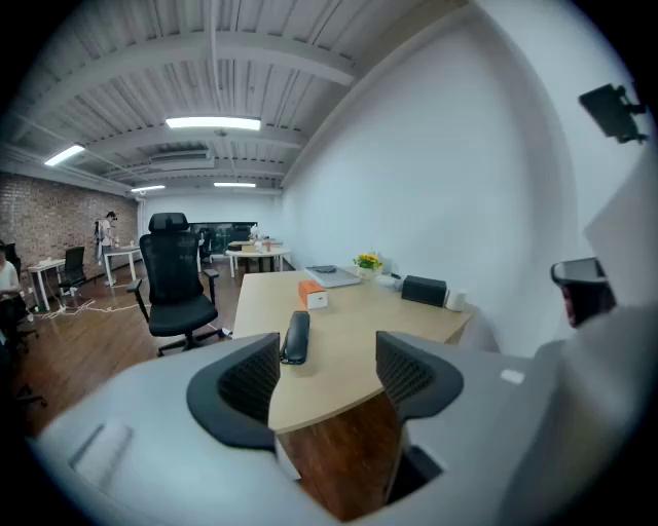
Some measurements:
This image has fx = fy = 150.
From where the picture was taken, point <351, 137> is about 1.4 metres away.
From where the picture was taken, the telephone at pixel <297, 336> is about 0.4 metres away.
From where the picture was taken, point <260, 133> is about 2.1 metres away.
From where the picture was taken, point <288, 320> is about 0.5 metres away.
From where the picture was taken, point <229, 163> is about 3.2 metres away.
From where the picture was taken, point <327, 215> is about 2.0 metres away.
